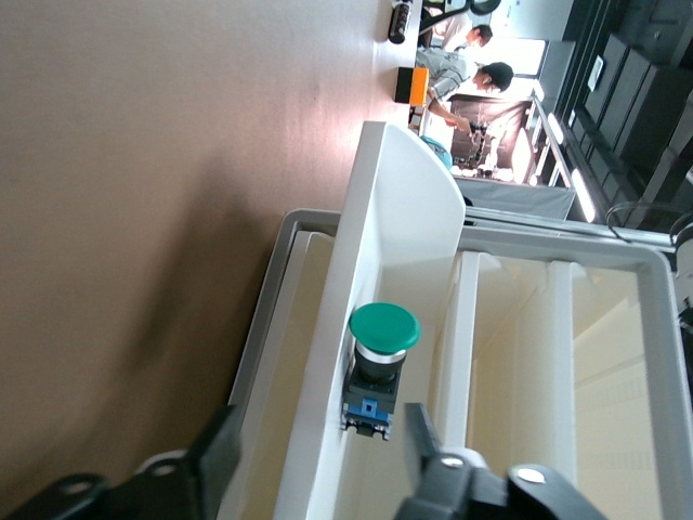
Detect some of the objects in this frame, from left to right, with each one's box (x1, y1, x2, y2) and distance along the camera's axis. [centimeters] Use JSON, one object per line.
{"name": "white plastic bin", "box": [220, 123, 693, 520], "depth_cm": 27.8}
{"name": "green push button switch", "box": [349, 302, 421, 355], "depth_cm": 18.3}
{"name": "black cylindrical object", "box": [388, 3, 410, 44], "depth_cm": 75.8}
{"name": "orange and black box", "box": [394, 67, 429, 106], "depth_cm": 98.2}

